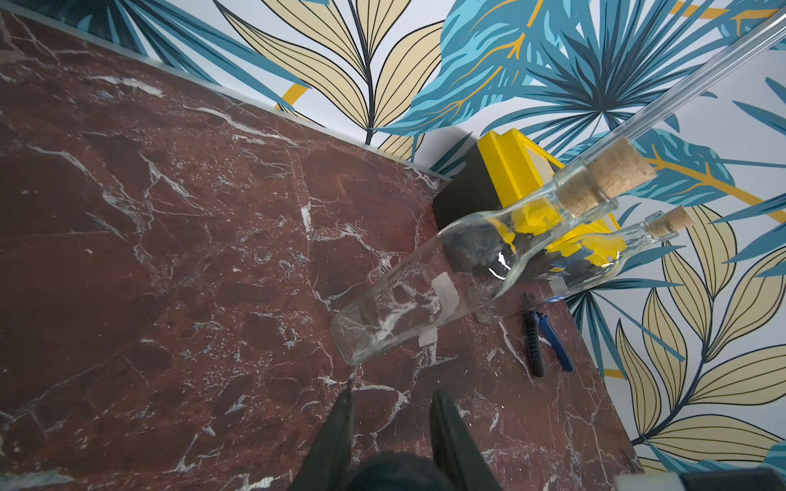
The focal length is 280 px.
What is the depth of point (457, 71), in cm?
45.4
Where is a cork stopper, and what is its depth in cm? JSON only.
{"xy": [620, 169], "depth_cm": 12.5}
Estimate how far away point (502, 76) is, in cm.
48.1
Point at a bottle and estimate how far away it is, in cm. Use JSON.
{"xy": [468, 263], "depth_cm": 17.1}
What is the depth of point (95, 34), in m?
0.31
